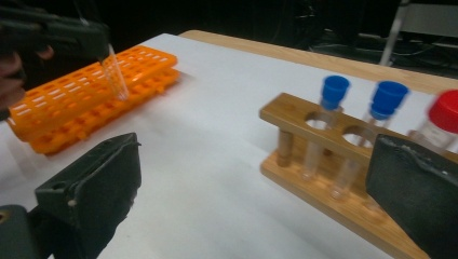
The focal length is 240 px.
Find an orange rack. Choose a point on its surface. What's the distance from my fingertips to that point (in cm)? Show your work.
Where the fingertips would meet: at (247, 147), depth ≈ 11.2 cm
Orange rack: at (71, 105), depth ≈ 31.8 cm
Ahead = object depth - fingertip depth = 31.8 - 11.2 = 20.6 cm
Right of the fingertips ≈ -22.2 cm
Down from the fingertips ≈ -4.2 cm
Total distance = √(ahead² + right² + down²) = √(20.6² + (-22.2)² + (-4.2)²) = 30.6 cm
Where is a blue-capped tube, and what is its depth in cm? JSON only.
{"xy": [336, 83], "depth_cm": 14.9}
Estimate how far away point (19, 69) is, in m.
0.209
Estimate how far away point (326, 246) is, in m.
0.190
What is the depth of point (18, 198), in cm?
26.4
